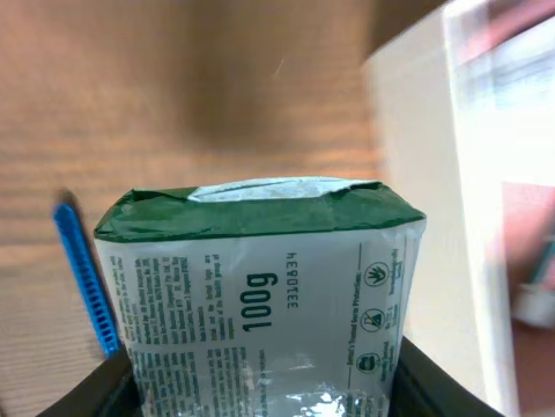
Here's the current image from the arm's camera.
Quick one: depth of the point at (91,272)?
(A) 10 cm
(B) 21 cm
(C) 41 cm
B
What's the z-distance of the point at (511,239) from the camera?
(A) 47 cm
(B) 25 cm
B
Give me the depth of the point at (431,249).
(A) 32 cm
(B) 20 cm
B
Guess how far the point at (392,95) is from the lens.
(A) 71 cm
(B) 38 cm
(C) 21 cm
C
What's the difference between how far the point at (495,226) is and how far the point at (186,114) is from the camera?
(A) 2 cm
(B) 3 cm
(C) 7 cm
B
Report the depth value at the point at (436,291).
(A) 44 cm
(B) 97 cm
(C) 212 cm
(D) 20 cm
D
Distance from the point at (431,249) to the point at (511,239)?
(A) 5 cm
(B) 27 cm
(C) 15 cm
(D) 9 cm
D
